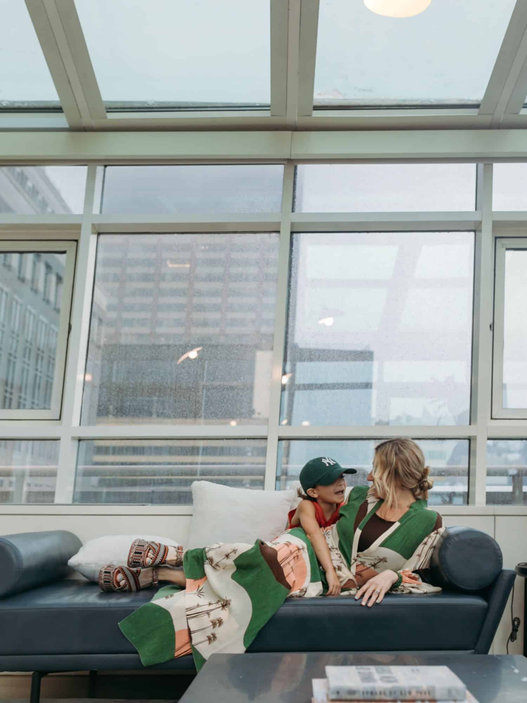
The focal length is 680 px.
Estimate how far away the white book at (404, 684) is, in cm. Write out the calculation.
Edge pixels: (326, 684), (464, 684)
Actual size: about 27.3 cm
Size in pixels = 464 - 326 = 138 px
Distance = focal length * actual size / size in pixels = 680 * 27.3 / 138 = 134.5 cm
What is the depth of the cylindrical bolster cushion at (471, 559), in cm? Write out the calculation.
Edge pixels: (430, 559), (503, 559)
Actual size: about 26.3 cm
Size in pixels = 503 - 430 = 73 px
Distance = focal length * actual size / size in pixels = 680 * 26.3 / 73 = 245.0 cm
